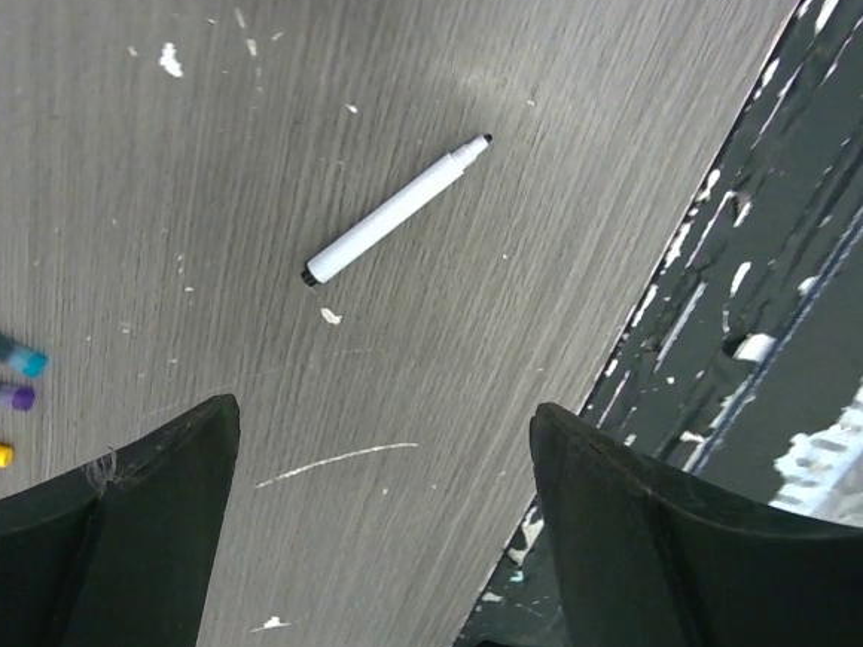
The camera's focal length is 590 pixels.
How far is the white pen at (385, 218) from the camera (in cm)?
21.2
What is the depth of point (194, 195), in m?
0.21
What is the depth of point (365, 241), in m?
0.21
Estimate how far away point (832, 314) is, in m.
0.23
